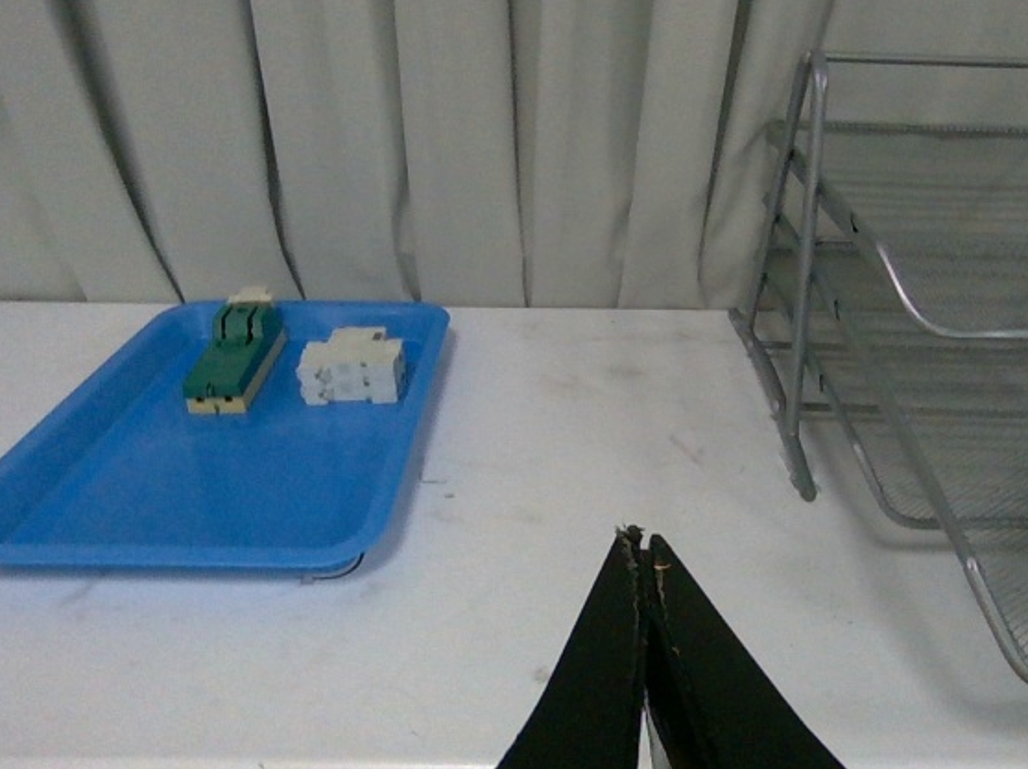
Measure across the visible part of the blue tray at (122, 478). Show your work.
True size ≈ 26.1 cm
Edges: (31, 430), (413, 439)
Size in the image = √((413 - 31)² + (439 - 430)²) = 382 px
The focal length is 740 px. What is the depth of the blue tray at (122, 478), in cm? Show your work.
Distance from the camera = focal length × true size / size in the image = 740 × 26.1 / 382 = 50.6 cm
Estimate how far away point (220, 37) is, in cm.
58.2
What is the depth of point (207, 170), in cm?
64.7
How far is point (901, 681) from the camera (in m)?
0.382
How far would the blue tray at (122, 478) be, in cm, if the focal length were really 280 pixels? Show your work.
Distance from the camera = focal length × true size / size in the image = 280 × 26.1 / 382 = 19.1 cm
